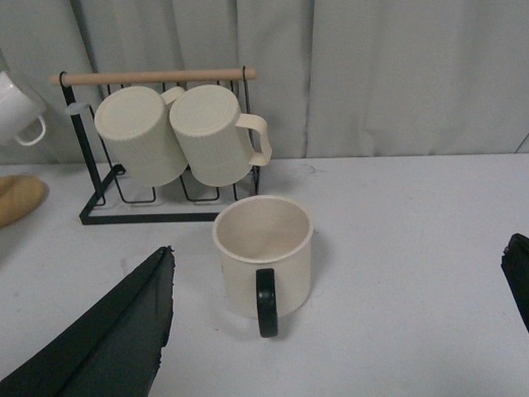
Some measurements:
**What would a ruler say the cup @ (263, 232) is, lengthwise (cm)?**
11.9

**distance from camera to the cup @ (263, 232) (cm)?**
44.1

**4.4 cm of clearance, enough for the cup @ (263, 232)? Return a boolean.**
False

